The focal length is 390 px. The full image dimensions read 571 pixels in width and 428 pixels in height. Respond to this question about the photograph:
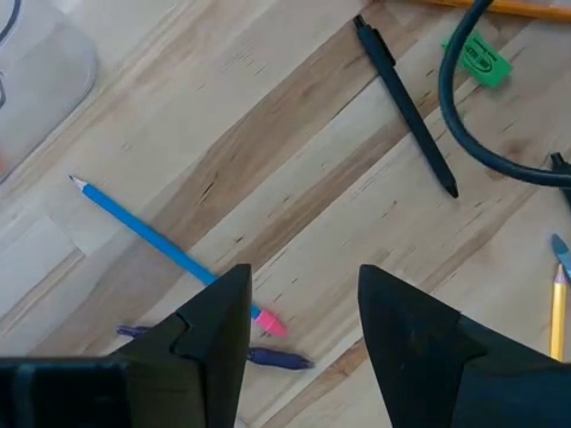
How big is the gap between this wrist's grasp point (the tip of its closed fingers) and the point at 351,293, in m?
0.185

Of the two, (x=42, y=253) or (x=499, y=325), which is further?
(x=499, y=325)

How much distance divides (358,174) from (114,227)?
7.12 inches

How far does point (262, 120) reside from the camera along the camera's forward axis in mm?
277

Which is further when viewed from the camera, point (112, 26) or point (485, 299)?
point (485, 299)

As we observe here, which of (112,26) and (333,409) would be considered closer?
(112,26)

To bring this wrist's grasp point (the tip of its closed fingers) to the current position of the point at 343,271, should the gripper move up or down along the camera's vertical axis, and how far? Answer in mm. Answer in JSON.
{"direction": "down", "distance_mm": 22}

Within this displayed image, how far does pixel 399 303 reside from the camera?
3.19 inches

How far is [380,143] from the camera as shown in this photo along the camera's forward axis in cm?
28.2

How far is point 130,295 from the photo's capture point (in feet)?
0.909

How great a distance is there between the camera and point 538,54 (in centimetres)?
28.6

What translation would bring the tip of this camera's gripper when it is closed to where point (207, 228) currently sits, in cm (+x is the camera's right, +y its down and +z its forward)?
(-6.4, -0.9, 16.9)

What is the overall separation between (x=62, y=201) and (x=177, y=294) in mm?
106

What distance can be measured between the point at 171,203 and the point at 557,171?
0.919 ft

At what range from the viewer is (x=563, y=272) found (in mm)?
293

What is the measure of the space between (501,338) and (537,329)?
0.932ft

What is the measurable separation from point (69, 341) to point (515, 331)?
13.15 inches

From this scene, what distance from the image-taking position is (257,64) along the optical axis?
0.275 m

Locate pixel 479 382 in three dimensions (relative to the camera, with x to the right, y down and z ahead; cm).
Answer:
(2.8, 2.4, 5.6)

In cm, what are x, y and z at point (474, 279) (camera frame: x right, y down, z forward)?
(14.1, 5.0, 29.0)

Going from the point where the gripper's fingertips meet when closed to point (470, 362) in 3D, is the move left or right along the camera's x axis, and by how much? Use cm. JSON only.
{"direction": "right", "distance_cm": 2.1}

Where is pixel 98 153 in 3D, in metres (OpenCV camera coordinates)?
(-0.134, -0.043, 0.272)

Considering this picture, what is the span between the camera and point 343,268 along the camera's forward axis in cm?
28.5

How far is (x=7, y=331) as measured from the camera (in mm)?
273

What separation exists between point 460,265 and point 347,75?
163mm
